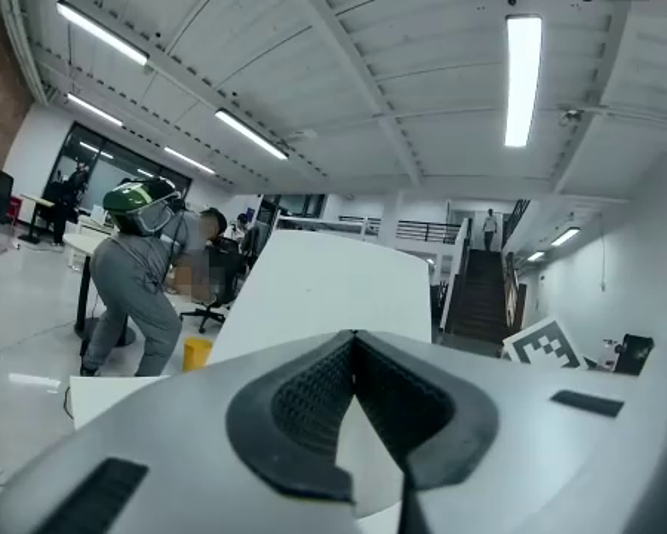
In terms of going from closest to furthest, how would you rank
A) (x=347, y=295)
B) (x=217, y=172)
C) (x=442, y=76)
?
(x=347, y=295) < (x=442, y=76) < (x=217, y=172)

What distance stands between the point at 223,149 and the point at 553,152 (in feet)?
17.610

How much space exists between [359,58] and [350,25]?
0.297 m

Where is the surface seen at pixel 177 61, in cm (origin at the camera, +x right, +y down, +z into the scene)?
(-196.1, -231.9, 167.8)

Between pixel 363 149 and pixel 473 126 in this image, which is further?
pixel 363 149

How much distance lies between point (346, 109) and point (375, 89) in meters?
0.564

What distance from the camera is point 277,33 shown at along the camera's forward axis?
1279mm

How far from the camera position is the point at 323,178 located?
4.222m

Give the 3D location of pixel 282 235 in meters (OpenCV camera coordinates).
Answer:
(-0.039, -0.023, 0.166)

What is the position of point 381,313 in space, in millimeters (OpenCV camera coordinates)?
(31, 31, 144)

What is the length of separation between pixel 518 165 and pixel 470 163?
64.0 cm

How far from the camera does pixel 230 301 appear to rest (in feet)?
8.913

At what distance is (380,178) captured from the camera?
356.6cm

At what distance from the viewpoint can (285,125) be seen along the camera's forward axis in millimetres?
2741

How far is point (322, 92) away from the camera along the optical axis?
1959 millimetres

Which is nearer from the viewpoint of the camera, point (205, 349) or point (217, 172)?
point (205, 349)

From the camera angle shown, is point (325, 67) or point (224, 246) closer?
point (325, 67)

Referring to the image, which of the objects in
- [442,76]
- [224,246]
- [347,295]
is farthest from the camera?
[224,246]

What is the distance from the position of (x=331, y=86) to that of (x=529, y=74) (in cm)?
182.0

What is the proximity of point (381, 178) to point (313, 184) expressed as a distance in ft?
4.918

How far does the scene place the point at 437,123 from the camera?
1.960m

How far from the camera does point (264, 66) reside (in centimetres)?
170.0

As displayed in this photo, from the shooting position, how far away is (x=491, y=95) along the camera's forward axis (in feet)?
4.413
